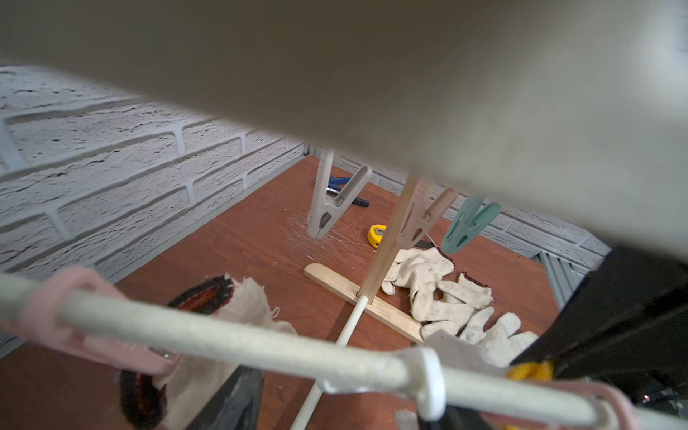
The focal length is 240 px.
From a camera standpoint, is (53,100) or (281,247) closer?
(53,100)

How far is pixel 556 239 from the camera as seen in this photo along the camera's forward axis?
0.619m

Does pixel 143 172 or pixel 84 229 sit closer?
pixel 84 229

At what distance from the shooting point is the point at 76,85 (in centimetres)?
25.6

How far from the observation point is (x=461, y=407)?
6.4 cm

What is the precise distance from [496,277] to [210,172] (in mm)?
635

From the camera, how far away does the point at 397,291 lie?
0.445 metres

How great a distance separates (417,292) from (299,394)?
0.796 ft

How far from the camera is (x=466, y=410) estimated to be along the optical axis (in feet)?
0.208

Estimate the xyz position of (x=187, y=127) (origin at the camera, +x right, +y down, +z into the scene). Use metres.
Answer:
(-0.243, -0.141, 0.386)

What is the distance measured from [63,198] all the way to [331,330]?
0.367 meters

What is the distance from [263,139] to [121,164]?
0.293 metres

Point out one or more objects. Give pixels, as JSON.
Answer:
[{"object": "yellow tape measure", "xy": [377, 234]}, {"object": "hanger bar", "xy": [223, 338]}]

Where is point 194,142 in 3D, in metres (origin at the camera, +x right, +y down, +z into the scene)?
(-0.243, -0.125, 0.407)

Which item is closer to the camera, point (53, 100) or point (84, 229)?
point (53, 100)

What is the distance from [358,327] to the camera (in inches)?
14.88

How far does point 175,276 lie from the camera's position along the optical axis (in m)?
0.370

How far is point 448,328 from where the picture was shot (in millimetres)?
401
